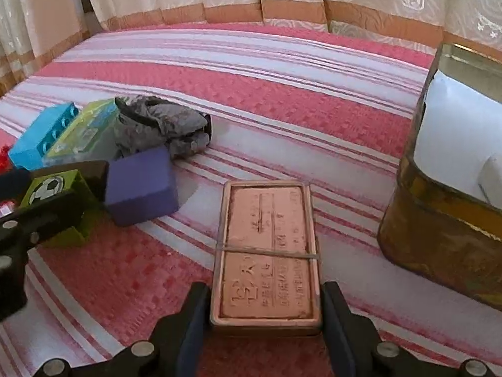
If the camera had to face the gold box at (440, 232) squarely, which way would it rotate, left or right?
right

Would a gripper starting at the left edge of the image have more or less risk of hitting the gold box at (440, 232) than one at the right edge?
less

